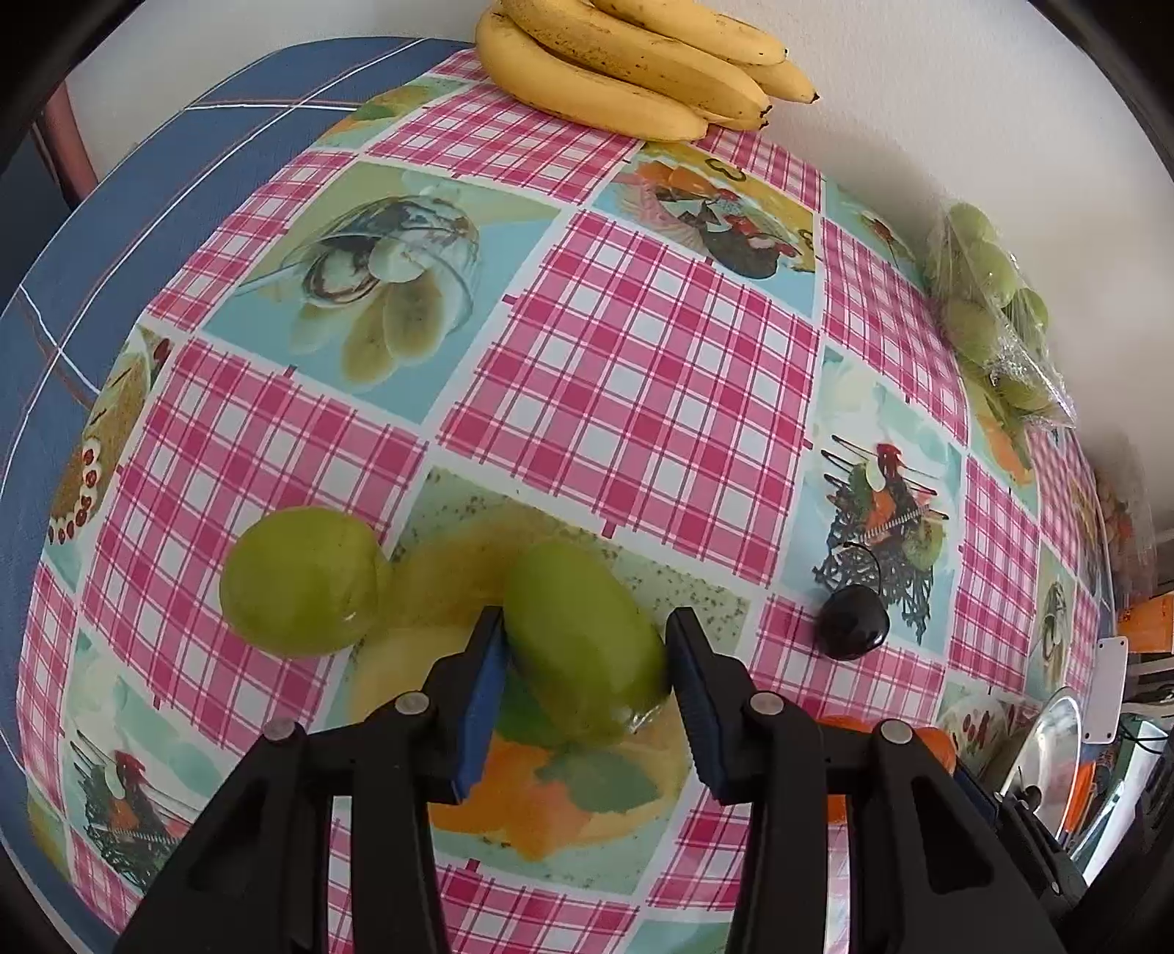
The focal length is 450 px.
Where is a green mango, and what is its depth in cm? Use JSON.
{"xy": [588, 654], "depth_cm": 9.8}
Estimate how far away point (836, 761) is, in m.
0.062
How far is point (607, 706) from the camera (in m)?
0.096
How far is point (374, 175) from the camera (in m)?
0.156
